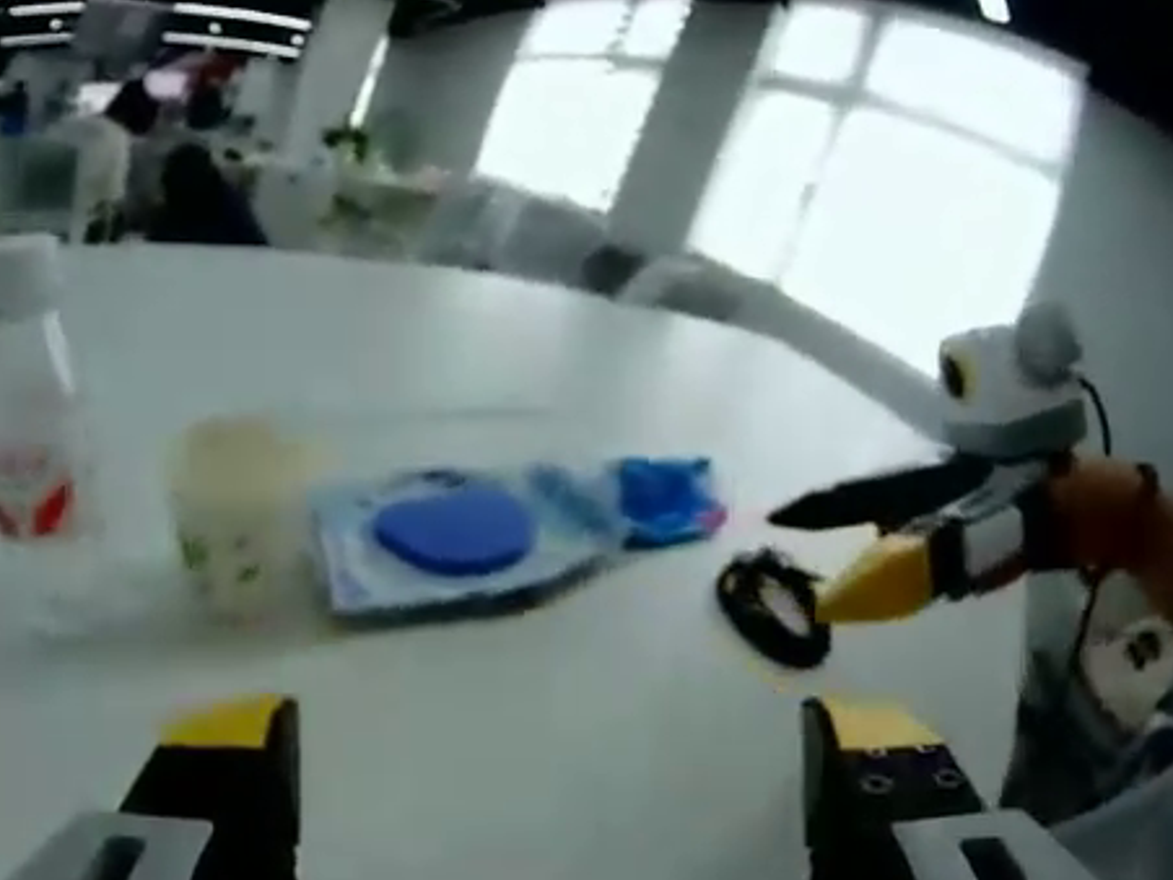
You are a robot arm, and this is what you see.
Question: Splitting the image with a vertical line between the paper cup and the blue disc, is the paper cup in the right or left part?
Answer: Left

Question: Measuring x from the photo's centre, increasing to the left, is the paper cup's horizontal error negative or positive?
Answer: Positive

